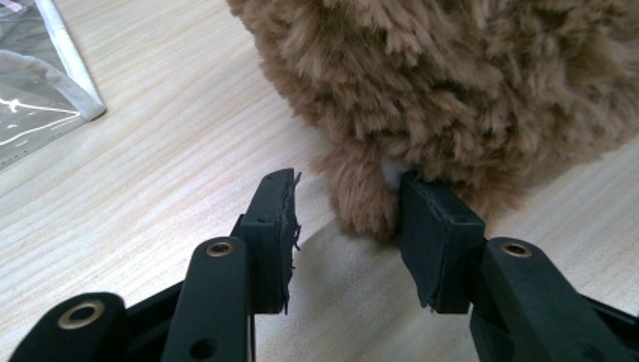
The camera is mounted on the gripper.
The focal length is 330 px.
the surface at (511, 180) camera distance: 82 millimetres
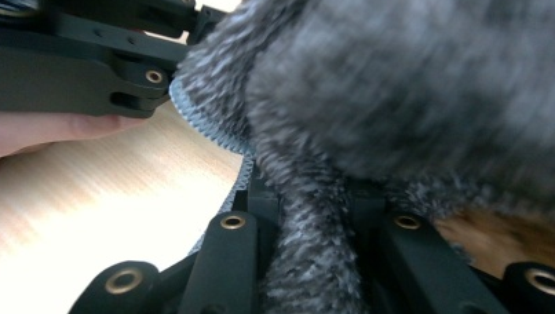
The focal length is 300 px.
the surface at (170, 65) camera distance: 90 millimetres
